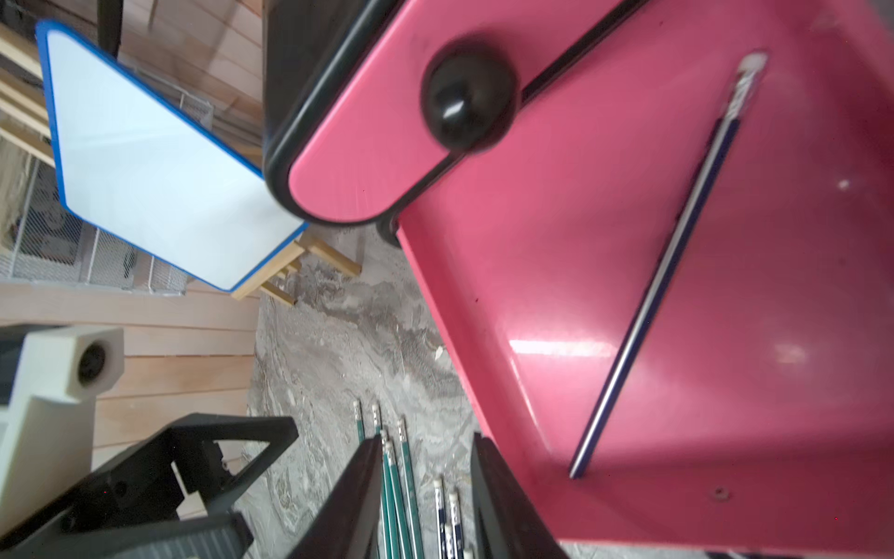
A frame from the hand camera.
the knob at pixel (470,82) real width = 2.9 cm
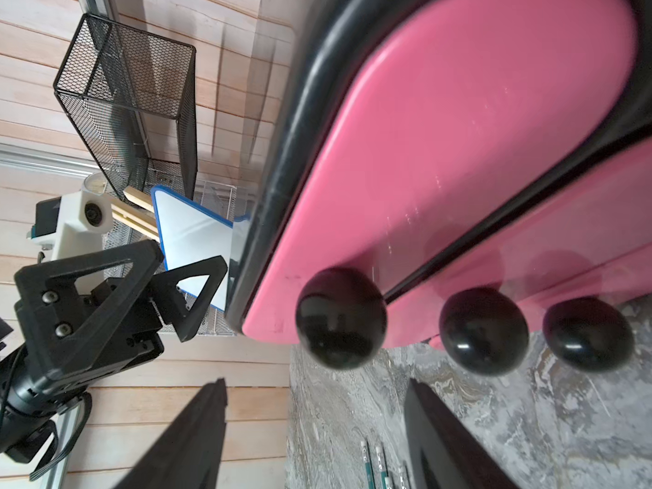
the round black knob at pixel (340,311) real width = 2.7 cm
